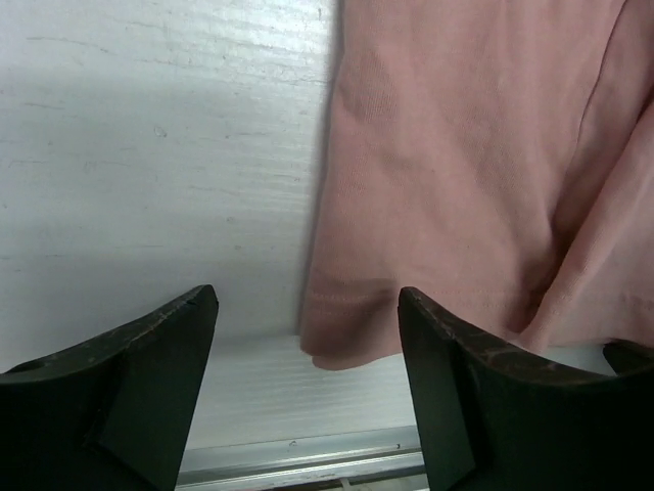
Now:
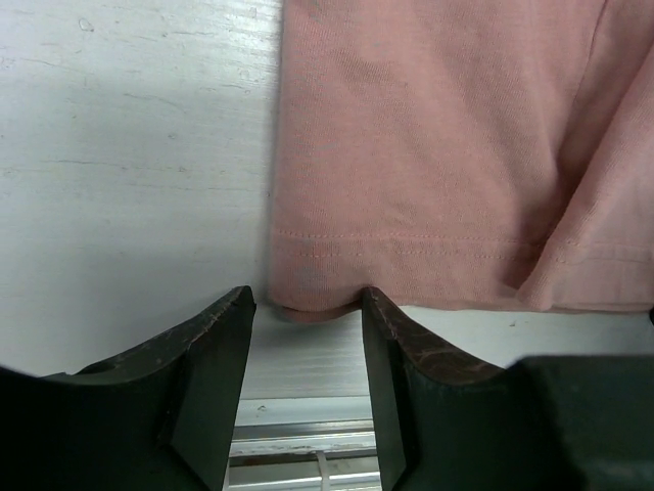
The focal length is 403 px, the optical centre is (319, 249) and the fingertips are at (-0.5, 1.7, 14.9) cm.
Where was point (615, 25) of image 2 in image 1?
[599, 117]
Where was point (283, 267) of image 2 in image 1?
[319, 325]
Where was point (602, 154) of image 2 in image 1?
[589, 228]
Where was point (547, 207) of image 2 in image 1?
[543, 263]
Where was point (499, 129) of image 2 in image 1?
[505, 202]
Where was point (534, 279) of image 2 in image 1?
[535, 328]
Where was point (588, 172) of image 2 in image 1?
[578, 238]
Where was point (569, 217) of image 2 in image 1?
[564, 276]
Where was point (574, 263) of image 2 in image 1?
[567, 314]
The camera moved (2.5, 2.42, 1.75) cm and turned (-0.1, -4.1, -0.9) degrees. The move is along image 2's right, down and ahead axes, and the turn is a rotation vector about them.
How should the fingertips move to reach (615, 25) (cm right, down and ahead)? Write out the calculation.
Match in image 1: (599, 117)
Lens distortion: small
Corrected for the turn = (599, 117) rotated by (0.1, 4.1, 0.9) degrees = (646, 114)
Shift in y = 114 - 25 = 89 px
Pixels from centre = 114 - 249 = -135 px
Depth = (focal length * move down - pixels from centre * move ahead) / shift = (403 * 2.42 - (-135) * 1.75) / 89 = (975.26 - (-236.25)) / 89 = 1211.51 / 89 = 13.6 cm
Right of the camera ~ 10.1 cm
Down from the camera ~ -7.7 cm
From the fingertips = (right, down, depth) - fingertips = (10.1, -7.7, 13.6) - (-0.5, 1.7, 14.9) = (10.6, -9.4, -1.3) cm
Between the fingers? no
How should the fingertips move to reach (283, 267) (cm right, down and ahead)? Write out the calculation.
Match in image 1: (319, 325)
Lens distortion: small
Corrected for the turn = (319, 325) rotated by (0.1, 4.1, 0.9) degrees = (347, 325)
Shift in x = 347 - 283 = 64 px
Pixels from centre = 347 - 319 = 28 px
Depth = (focal length * move right - pixels from centre * move ahead) / shift = (403 * 2.5 - 28 * 1.75) / 64 = (1007.5 - 49) / 64 = 958.5 / 64 = 15.0 cm
Right of the camera = (x - centre x) * depth / focal length = (283 - 319) * 15.0 / 403 = -1.3 cm
Down from the camera = (y - centre y) * depth / focal length = (267 - 249) * 15.0 / 403 = 0.7 cm
From the fingertips = (right, down, depth) - fingertips = (-1.3, 0.7, 15.0) - (-0.5, 1.7, 14.9) = (-0.8, -1.0, 0.1) cm
Between the fingers? maybe
